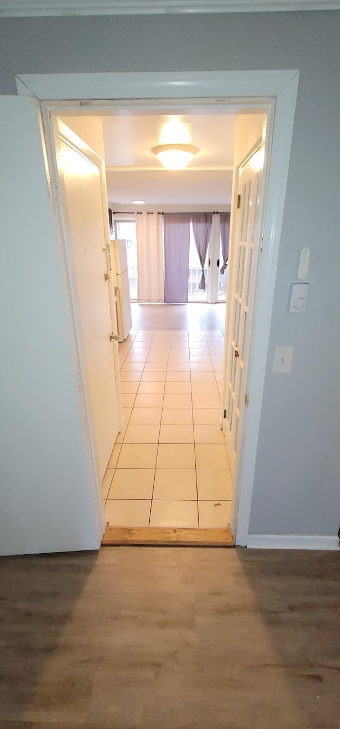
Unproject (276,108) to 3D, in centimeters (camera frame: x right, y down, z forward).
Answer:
(34, -82, 110)

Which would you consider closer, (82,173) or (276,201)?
(276,201)

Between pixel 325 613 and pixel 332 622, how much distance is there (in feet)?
0.13

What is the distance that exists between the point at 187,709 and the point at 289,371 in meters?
1.28

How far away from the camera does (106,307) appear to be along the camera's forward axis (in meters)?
2.26

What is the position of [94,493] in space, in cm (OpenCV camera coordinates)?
(-38, 65, 169)

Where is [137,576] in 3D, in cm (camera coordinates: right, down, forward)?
(-16, 103, 163)

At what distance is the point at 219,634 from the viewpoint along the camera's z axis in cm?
139

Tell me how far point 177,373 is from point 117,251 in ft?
6.26

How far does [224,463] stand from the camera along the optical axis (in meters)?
2.41

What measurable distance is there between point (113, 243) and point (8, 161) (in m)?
3.47

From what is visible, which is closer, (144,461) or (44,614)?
(44,614)

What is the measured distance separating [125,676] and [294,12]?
2.29m

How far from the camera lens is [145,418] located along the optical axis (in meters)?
2.99

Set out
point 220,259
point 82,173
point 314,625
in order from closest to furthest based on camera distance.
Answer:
point 314,625
point 82,173
point 220,259

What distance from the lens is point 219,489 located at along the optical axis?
2.16 meters

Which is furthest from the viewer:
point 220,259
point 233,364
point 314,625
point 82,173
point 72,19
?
point 220,259

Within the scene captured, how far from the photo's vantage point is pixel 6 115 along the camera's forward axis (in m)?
1.09

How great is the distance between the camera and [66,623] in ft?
4.73

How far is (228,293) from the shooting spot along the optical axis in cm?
255

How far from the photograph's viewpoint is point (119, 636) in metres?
1.39

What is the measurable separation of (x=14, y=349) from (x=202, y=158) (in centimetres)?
266

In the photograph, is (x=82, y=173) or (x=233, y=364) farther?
(x=233, y=364)
